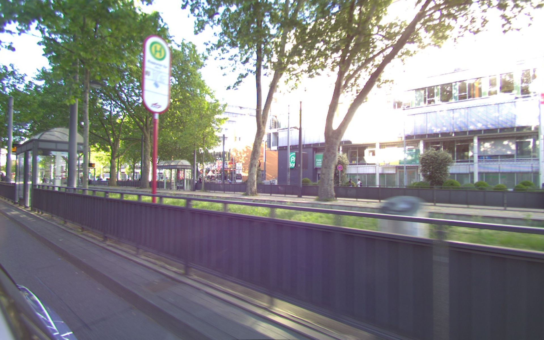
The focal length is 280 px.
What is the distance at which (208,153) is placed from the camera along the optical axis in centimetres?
6163

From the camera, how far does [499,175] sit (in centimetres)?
3163

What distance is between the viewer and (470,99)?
105 ft

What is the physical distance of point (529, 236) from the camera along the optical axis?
747 cm

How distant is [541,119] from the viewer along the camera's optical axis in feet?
76.2

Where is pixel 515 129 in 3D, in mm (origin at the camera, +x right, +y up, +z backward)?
(25831, 3978, -29444)

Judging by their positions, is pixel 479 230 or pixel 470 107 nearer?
pixel 479 230

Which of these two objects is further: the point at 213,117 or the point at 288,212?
the point at 213,117

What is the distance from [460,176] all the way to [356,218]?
3055 cm

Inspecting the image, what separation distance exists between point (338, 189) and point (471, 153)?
969 inches

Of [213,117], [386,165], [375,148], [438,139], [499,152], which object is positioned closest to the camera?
[213,117]

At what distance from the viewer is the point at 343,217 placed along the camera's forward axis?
36.1 feet

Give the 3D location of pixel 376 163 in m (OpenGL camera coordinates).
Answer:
(15.66, 0.76, -40.57)

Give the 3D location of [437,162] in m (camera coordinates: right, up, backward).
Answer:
(16.36, 0.64, -27.29)

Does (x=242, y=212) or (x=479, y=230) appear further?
(x=242, y=212)

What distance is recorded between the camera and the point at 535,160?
95.1ft

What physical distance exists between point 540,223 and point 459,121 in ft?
93.5

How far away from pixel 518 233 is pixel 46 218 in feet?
43.8

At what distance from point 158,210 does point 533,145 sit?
126 feet

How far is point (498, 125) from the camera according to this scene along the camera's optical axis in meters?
30.3

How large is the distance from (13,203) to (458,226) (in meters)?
18.3

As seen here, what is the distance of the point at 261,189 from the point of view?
22966 millimetres

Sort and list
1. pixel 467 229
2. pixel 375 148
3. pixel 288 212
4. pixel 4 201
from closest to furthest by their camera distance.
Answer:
1. pixel 467 229
2. pixel 288 212
3. pixel 4 201
4. pixel 375 148
